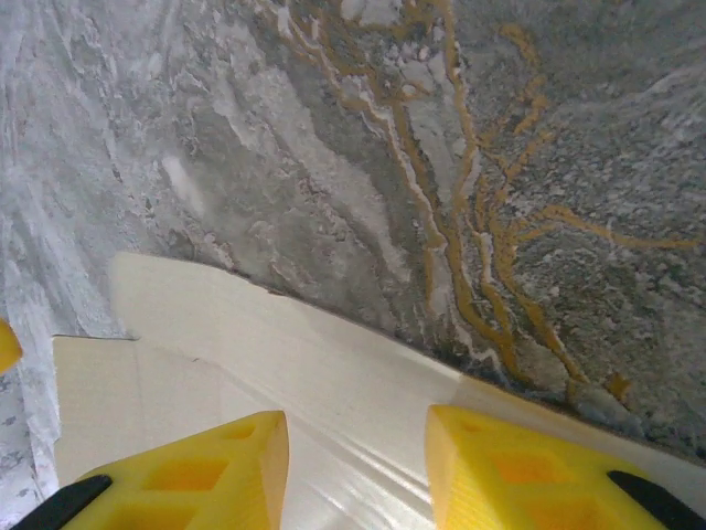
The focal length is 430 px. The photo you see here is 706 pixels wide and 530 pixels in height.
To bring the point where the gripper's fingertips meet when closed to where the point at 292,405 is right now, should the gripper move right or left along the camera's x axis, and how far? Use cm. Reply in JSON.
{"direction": "left", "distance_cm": 2.0}

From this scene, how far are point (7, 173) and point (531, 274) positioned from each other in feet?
1.449

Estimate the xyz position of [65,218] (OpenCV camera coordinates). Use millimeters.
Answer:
(-182, -30, 268)

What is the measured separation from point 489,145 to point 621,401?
0.049 m

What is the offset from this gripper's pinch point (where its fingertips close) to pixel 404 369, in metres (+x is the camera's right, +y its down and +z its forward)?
(0.010, -0.011, 0.006)

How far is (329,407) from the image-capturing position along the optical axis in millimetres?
120

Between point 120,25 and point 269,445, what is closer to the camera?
point 269,445

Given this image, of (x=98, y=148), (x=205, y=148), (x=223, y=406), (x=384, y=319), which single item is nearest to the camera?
(x=384, y=319)

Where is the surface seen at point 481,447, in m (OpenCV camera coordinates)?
(0.021, 0.030, 0.071)

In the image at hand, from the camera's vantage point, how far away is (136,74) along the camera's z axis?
0.552 feet

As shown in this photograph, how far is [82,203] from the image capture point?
0.793 ft

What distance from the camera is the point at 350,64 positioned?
96mm

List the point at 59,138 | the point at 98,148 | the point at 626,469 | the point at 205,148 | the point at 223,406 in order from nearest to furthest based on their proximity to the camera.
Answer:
1. the point at 626,469
2. the point at 205,148
3. the point at 223,406
4. the point at 98,148
5. the point at 59,138

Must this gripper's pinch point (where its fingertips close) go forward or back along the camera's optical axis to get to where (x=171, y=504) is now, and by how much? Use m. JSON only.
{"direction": "back", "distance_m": 0.034}

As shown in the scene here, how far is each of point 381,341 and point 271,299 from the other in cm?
4.2

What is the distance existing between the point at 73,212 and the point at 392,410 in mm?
243

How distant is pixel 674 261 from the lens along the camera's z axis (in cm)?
6.2

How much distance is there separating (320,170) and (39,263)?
1.107ft

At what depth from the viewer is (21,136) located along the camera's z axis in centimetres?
30.8

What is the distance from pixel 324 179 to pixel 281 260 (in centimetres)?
3.0

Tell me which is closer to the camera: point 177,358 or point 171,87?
point 171,87

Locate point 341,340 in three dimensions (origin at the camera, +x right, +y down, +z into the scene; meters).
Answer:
(-0.003, 0.020, 0.113)

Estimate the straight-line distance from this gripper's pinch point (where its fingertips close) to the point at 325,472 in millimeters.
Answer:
43

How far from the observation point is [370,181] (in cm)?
9.8

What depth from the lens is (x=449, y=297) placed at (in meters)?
0.089

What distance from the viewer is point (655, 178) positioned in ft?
0.203

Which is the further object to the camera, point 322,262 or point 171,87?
point 171,87
